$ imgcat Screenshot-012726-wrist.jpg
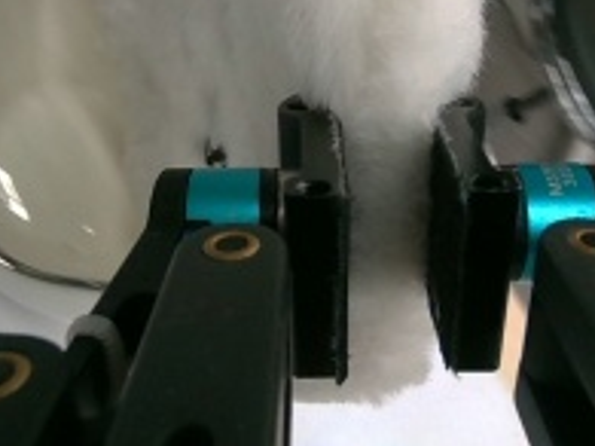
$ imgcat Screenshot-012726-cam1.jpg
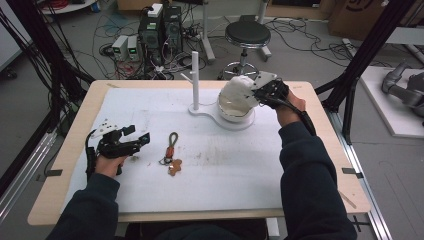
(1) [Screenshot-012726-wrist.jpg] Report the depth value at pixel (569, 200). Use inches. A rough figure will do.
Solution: Around 3in.
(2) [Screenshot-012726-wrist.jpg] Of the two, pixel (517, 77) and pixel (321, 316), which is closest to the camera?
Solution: Pixel (321, 316).
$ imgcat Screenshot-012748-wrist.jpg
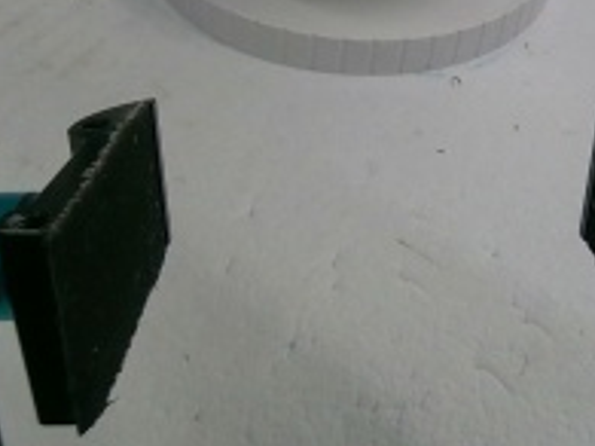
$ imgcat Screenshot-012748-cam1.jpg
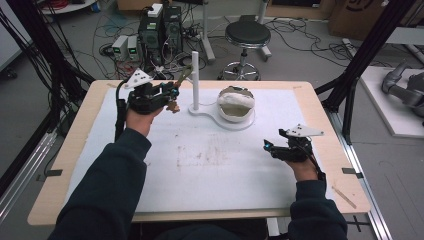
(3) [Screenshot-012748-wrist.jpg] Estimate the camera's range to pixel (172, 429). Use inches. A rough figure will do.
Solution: Around 6in.
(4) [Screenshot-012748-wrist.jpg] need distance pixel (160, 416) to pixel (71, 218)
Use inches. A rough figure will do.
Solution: Around 4in.
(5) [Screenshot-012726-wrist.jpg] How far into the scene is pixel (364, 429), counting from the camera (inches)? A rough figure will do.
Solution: Around 13in.
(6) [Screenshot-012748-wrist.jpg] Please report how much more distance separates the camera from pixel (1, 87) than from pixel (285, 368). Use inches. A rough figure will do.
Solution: Around 2in.
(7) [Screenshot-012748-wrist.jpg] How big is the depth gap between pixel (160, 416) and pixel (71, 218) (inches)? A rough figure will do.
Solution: Around 3in.
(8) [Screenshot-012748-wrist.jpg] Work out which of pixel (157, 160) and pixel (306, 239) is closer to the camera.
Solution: Pixel (157, 160).
